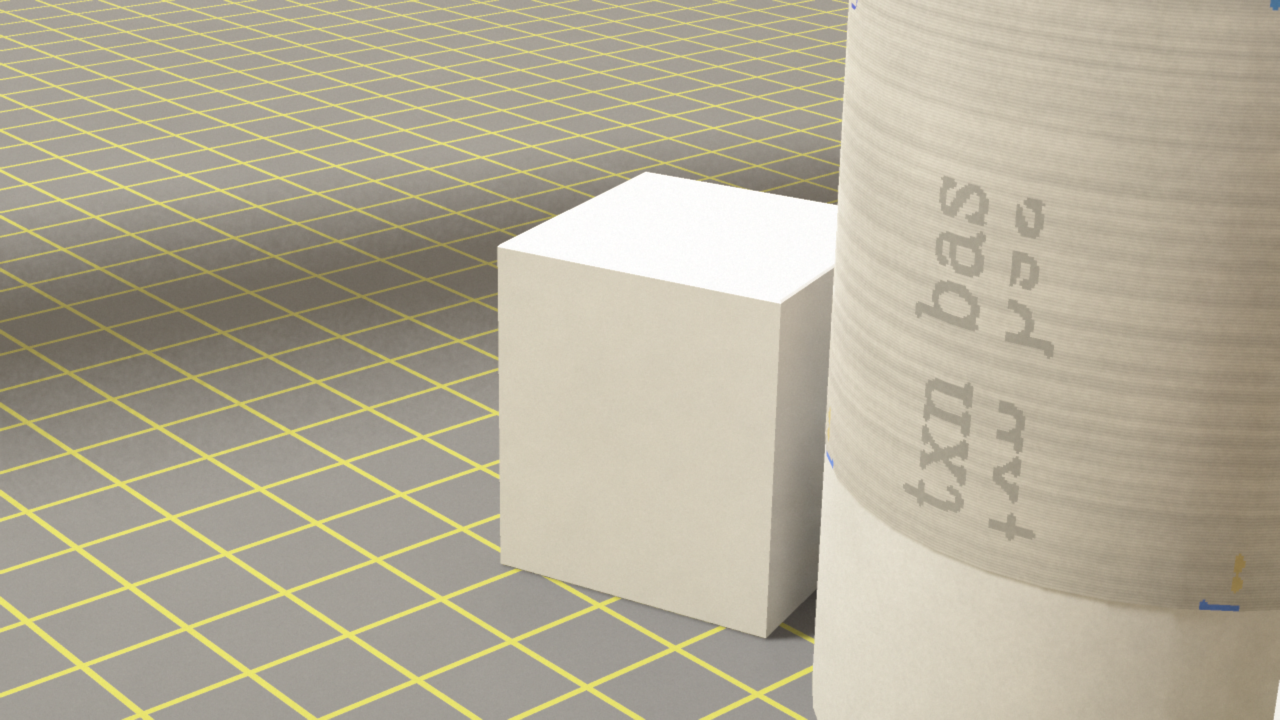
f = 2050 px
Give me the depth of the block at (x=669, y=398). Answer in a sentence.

The block at (x=669, y=398) sits about 0.310 metres away.

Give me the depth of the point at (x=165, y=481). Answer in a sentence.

The point at (x=165, y=481) sits about 0.364 metres away.

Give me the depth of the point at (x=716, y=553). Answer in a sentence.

The point at (x=716, y=553) sits about 0.314 metres away.

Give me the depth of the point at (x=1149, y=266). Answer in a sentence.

The point at (x=1149, y=266) sits about 0.229 metres away.

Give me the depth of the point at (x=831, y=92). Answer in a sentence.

The point at (x=831, y=92) sits about 0.632 metres away.

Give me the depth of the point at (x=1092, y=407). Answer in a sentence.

The point at (x=1092, y=407) sits about 0.237 metres away.

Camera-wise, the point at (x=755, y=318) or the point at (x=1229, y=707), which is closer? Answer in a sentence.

The point at (x=1229, y=707) is nearer.

